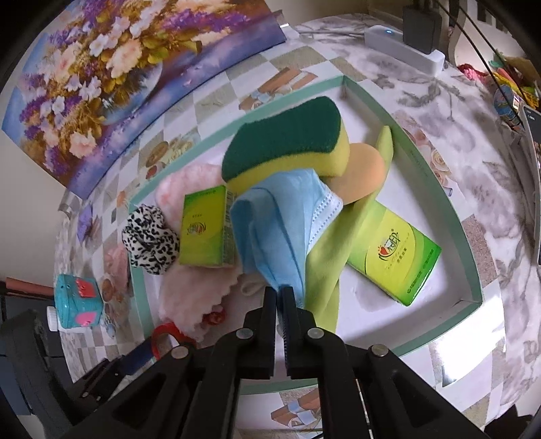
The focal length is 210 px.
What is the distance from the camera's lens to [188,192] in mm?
189

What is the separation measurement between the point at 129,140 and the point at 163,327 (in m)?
0.369

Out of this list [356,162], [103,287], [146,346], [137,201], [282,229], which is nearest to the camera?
[282,229]

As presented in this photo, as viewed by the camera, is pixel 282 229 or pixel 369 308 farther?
pixel 369 308

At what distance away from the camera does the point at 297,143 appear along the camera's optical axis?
124 millimetres

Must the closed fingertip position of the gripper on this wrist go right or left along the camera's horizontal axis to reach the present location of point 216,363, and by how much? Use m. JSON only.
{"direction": "left", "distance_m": 0.020}

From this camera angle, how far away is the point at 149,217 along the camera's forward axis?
17.3 cm

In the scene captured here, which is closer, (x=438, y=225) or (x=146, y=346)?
(x=438, y=225)

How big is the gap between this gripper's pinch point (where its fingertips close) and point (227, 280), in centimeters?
5.0

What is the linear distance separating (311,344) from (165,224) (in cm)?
16.8

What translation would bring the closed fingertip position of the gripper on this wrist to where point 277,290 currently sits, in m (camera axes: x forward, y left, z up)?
(-0.017, 0.000, 0.007)

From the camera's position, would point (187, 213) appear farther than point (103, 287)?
No

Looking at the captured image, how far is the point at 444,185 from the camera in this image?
13.0 centimetres

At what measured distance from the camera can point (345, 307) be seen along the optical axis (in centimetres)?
14.3

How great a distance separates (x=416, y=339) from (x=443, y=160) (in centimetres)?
15.4

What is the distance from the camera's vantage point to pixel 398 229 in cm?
11.8

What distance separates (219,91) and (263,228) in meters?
0.265

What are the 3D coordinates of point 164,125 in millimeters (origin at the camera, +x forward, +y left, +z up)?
(278, 185, 190)

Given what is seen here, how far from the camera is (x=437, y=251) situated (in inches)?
4.20

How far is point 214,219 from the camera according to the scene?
6.03 inches

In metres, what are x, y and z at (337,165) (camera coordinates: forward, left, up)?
(0.122, -0.040, 0.046)

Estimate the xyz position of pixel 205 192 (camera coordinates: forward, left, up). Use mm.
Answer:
(160, 56, 37)

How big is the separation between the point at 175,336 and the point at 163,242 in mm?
88

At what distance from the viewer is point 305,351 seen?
70 mm

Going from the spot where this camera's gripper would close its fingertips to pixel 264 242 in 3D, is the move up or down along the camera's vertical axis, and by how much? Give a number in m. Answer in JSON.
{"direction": "up", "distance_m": 0.034}

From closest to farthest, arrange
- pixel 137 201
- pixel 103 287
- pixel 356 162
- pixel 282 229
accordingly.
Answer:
pixel 282 229
pixel 356 162
pixel 137 201
pixel 103 287

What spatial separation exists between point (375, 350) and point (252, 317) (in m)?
0.059
